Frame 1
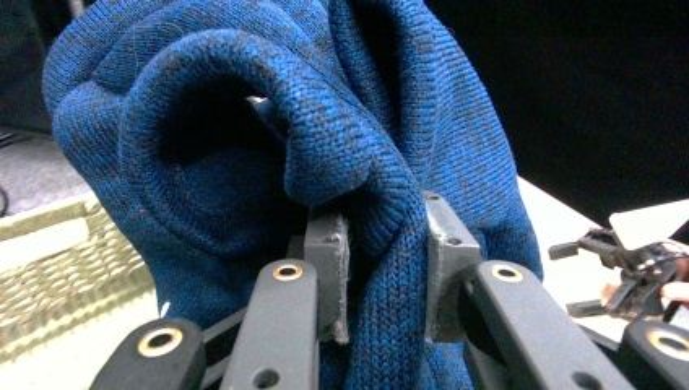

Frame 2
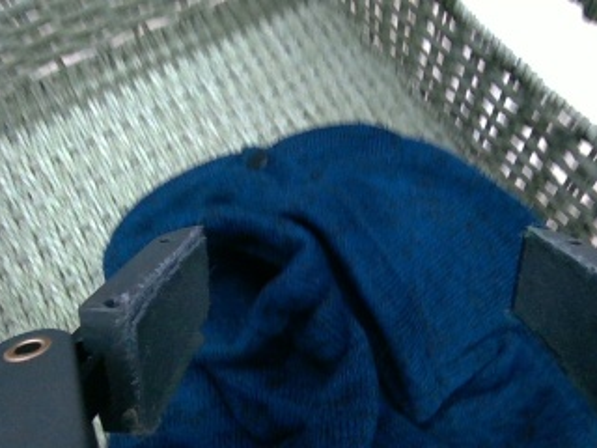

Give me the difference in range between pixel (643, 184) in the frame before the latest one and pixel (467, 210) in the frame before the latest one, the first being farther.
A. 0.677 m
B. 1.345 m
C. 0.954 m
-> C. 0.954 m
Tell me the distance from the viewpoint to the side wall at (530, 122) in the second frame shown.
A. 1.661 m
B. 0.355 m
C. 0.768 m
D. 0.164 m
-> D. 0.164 m
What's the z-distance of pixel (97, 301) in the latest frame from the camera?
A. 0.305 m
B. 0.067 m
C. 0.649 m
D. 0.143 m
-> B. 0.067 m
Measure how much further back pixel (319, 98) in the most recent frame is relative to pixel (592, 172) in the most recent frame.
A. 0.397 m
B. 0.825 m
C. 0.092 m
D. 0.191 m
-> C. 0.092 m
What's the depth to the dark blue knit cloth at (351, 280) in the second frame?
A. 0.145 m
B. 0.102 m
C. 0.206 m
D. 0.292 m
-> A. 0.145 m
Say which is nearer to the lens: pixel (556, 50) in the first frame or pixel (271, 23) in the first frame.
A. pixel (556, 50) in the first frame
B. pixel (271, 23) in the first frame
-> B. pixel (271, 23) in the first frame
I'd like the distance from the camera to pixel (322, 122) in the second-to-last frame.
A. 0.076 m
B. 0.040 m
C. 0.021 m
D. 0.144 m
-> A. 0.076 m
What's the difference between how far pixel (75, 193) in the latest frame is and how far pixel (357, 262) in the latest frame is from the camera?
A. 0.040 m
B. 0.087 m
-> B. 0.087 m
